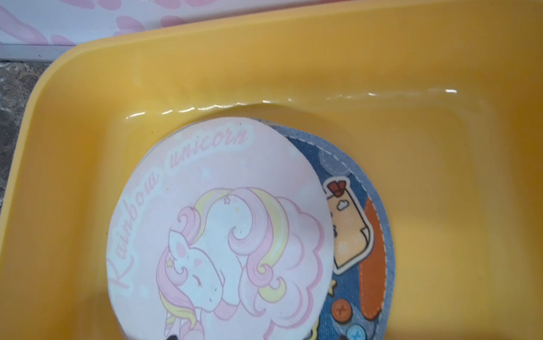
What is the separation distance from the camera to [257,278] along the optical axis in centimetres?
16.4

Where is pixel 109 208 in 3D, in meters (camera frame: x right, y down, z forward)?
(-0.147, 0.033, 0.209)

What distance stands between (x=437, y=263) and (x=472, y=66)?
0.422 feet

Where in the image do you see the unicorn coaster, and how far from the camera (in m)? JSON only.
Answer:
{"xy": [218, 248], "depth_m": 0.173}

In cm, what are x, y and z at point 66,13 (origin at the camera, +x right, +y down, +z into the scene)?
(-22.0, -15.5, 25.3)

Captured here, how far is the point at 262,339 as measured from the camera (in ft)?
0.514

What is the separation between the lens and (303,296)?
0.520 ft

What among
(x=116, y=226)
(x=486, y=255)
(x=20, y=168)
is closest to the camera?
(x=20, y=168)

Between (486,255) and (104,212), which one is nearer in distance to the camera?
(486,255)

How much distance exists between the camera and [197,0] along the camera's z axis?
0.729 feet

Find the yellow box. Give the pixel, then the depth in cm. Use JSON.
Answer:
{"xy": [23, 154], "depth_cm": 15.7}

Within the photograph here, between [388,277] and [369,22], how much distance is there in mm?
156

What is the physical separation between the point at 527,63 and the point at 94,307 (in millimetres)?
345

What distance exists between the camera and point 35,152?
0.164 meters

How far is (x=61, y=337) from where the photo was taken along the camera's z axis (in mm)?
167

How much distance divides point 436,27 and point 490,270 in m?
0.152

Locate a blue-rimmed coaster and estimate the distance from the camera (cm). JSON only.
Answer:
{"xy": [360, 267], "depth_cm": 16.9}

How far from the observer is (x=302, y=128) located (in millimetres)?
209

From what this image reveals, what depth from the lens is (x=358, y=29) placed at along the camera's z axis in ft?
0.532

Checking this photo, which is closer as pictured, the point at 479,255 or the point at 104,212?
the point at 479,255
